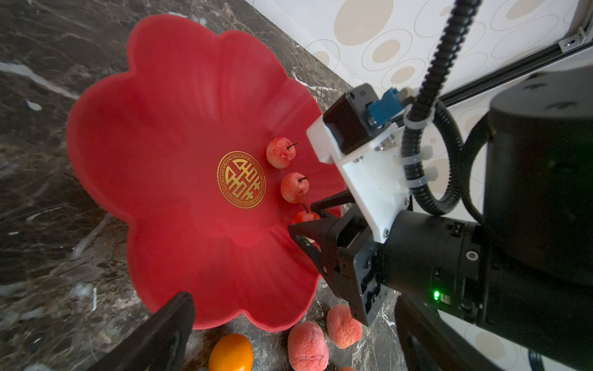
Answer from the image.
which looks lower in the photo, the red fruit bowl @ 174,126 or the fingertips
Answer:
The fingertips are lower in the photo.
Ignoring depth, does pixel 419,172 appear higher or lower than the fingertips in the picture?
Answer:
Pixel 419,172 is higher in the picture.
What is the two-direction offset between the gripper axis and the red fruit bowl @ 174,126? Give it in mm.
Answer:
It's 103 mm to the left and 49 mm up.
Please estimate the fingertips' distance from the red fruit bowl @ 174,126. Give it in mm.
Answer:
I'd put it at 165 mm.
